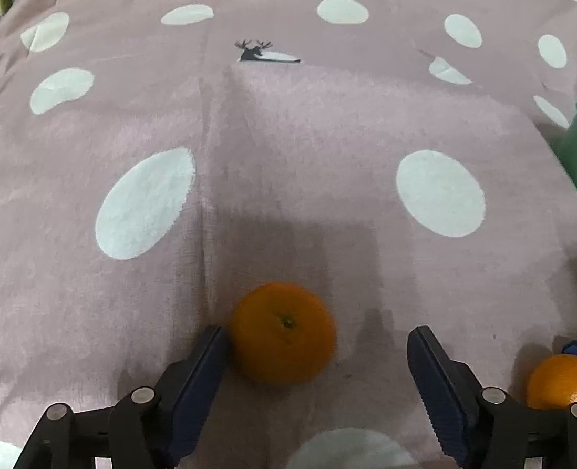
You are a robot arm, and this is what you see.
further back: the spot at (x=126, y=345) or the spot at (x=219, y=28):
the spot at (x=219, y=28)
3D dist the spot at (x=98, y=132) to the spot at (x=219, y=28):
20.7 centimetres
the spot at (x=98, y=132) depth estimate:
19.8 centimetres
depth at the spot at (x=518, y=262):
17.8 centimetres
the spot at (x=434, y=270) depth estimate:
17.4 centimetres
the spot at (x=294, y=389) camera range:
13.3 centimetres
